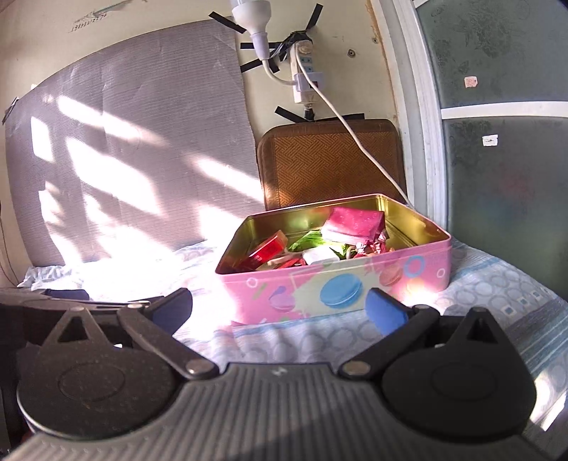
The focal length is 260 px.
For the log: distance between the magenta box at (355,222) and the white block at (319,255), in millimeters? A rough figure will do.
91
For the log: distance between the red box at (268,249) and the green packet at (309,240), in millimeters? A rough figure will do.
103
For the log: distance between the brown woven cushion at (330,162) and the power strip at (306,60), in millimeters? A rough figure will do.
240
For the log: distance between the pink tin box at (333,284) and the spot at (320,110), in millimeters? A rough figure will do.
436
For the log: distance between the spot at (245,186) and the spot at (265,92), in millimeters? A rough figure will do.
220
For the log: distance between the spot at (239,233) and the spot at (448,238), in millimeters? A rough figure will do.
334
